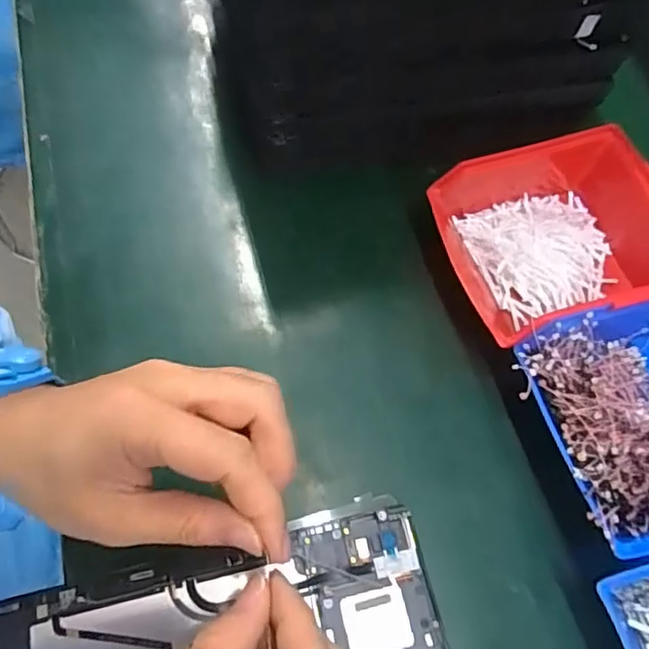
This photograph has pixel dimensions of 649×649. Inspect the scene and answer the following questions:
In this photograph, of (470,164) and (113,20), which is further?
(113,20)

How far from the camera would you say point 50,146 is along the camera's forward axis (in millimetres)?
421

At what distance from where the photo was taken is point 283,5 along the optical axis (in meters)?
0.280

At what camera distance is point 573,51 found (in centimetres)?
36.4

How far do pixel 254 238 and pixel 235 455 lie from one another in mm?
215

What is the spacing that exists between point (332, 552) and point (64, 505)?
0.467ft

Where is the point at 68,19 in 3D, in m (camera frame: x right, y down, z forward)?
(-0.217, -0.260, 0.488)

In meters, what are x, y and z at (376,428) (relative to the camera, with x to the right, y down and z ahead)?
(0.032, 0.062, 0.359)

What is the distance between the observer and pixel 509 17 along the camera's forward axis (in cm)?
32.4

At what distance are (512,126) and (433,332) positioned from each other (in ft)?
0.518

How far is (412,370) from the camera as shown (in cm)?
37.6

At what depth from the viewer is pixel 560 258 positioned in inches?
15.53

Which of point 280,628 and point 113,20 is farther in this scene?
point 113,20

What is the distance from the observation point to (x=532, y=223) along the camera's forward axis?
0.406 metres

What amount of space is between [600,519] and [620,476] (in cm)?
2.9

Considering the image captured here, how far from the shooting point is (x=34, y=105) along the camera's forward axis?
0.437m

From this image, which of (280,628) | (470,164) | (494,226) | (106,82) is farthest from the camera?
(106,82)

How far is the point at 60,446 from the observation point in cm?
22.5

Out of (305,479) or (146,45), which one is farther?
(146,45)

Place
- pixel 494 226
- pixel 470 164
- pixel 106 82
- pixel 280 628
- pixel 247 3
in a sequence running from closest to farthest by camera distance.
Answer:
1. pixel 280 628
2. pixel 247 3
3. pixel 470 164
4. pixel 494 226
5. pixel 106 82

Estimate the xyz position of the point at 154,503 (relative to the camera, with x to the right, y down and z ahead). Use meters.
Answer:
(-0.068, 0.071, 0.235)

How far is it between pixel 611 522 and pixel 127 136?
1.312 ft

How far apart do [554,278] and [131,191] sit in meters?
0.299
